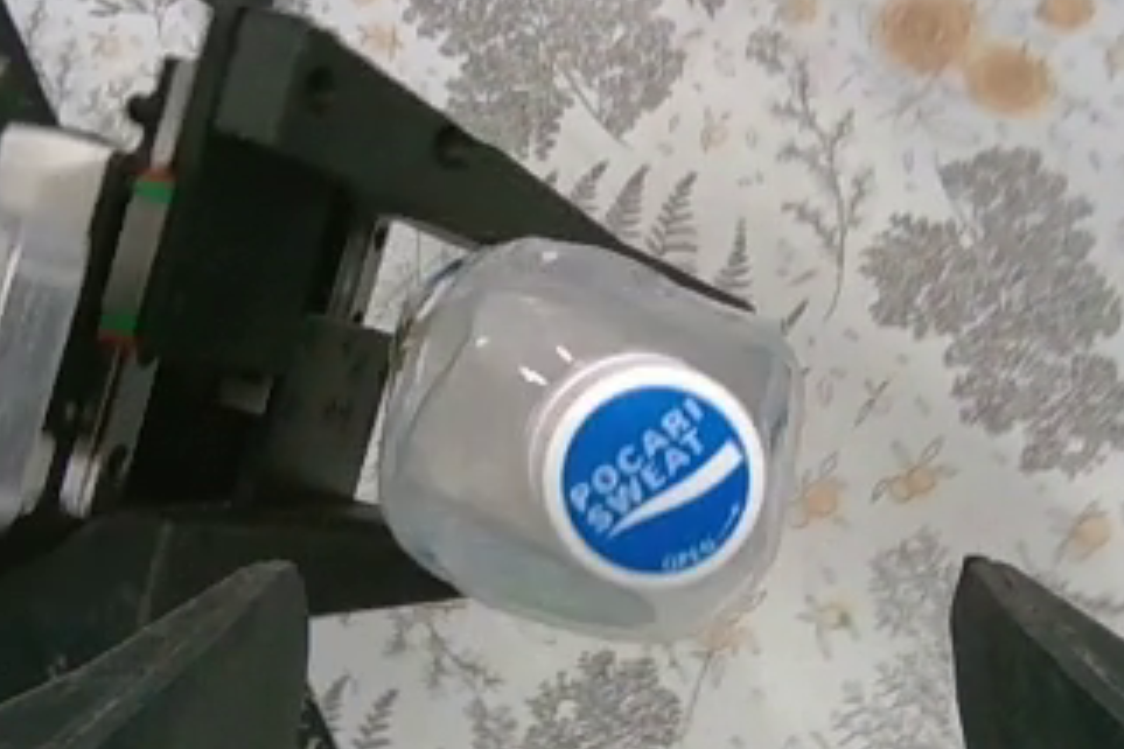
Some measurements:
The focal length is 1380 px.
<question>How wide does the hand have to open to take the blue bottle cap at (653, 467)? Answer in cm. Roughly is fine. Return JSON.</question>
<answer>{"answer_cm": 3}</answer>
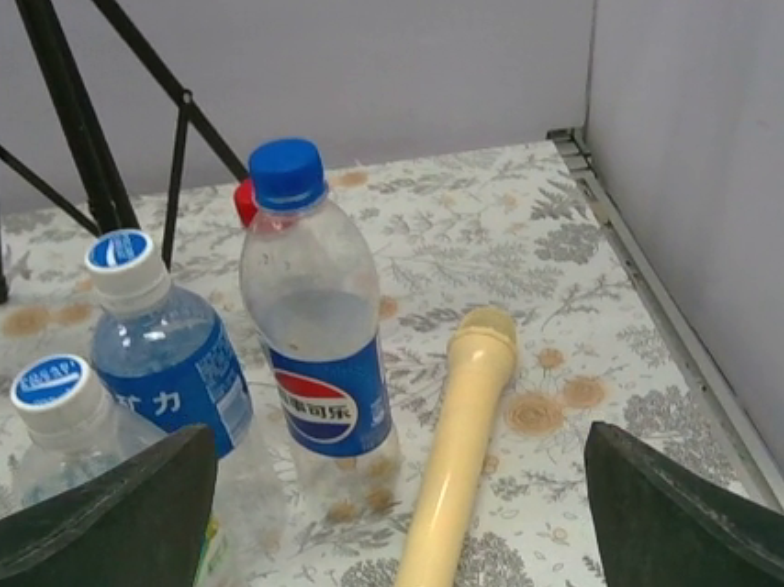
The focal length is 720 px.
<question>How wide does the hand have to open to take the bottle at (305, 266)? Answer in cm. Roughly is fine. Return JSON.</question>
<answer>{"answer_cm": 6}</answer>
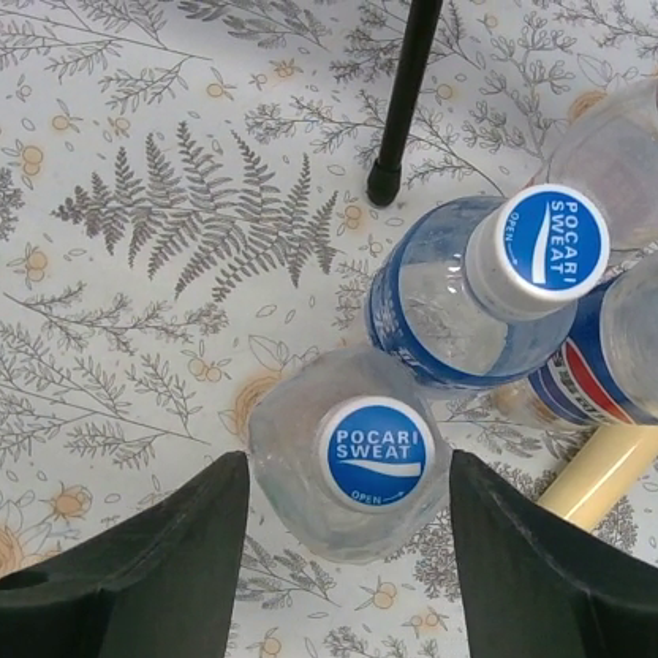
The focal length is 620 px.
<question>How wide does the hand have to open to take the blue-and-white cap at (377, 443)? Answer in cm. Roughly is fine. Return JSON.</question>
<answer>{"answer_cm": 3}</answer>
